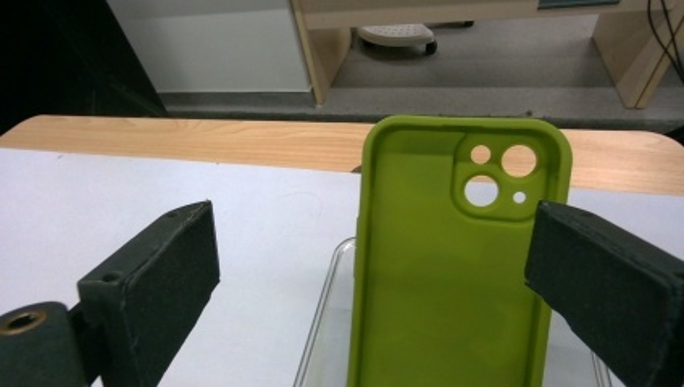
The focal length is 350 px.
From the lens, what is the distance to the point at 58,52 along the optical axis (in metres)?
1.20

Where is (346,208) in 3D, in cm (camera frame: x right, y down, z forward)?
(0.4, 1.2, 27.1)

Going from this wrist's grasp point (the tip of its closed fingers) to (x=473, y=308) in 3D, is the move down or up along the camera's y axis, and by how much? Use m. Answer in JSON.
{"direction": "down", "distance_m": 0.041}

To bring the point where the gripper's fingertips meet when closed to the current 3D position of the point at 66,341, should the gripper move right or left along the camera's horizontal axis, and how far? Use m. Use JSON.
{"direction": "left", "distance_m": 0.050}

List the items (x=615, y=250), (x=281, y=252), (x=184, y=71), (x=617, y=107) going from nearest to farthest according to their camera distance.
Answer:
(x=615, y=250) → (x=281, y=252) → (x=617, y=107) → (x=184, y=71)

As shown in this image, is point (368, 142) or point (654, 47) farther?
point (654, 47)

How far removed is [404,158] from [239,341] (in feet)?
0.49

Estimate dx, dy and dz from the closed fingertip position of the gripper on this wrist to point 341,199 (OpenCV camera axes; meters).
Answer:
(-0.009, -0.002, 0.166)

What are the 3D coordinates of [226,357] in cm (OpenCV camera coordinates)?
(-6.7, 9.7, 20.6)

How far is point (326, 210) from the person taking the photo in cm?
27.3

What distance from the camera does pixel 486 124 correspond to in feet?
0.43

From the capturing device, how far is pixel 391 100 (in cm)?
148.0

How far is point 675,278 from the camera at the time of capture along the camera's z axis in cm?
6.0

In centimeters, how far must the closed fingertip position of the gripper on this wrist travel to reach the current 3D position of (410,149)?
4.4

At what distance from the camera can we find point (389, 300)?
0.15m

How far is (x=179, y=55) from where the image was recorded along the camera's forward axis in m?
1.49

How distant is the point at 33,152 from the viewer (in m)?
0.41

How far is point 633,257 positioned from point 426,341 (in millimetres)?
97

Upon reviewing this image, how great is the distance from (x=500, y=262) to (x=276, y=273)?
15.1cm

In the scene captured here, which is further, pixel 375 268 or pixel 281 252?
pixel 281 252

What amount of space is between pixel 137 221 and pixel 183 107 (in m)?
1.52

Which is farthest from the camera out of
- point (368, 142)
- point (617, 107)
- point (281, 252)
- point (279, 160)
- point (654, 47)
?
point (617, 107)

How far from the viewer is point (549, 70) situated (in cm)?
145.0

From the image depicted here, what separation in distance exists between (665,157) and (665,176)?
2.4cm

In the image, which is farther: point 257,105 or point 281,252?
point 257,105

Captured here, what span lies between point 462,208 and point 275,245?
0.15 meters

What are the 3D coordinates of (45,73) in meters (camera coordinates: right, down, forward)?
(-1.011, -0.410, 1.192)
